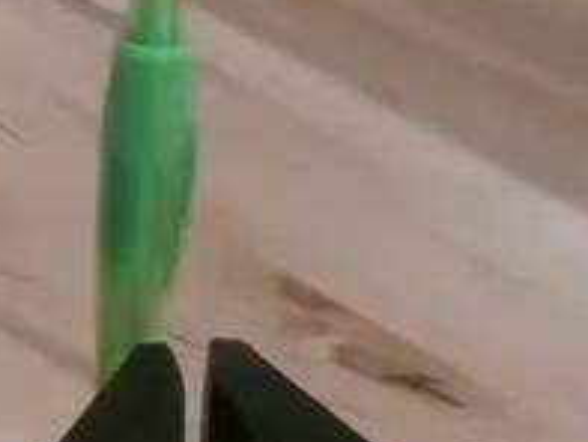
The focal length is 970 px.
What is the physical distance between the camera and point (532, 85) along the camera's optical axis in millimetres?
212

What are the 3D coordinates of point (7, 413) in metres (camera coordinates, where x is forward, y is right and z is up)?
(0.243, -0.074, -0.050)

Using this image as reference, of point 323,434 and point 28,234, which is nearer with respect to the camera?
point 323,434

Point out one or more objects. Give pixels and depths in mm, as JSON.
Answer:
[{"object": "green pen", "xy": [147, 183], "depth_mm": 223}]

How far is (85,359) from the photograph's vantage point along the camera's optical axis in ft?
0.78

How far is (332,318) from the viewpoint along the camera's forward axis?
22.9cm

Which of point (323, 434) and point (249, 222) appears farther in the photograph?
point (249, 222)

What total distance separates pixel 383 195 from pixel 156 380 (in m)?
0.14

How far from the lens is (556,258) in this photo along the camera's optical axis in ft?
0.73

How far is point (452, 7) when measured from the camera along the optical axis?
0.21 m

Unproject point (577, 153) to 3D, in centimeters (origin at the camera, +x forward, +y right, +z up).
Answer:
(21.5, 5.7, 1.4)

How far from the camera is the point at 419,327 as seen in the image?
0.23 meters

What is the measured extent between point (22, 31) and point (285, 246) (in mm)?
78

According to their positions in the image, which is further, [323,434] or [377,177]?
[377,177]

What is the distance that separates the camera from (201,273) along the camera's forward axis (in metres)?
0.23

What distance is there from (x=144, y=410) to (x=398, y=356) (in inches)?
5.97

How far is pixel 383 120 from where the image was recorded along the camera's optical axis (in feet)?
0.71

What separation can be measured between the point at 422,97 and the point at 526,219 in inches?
1.35
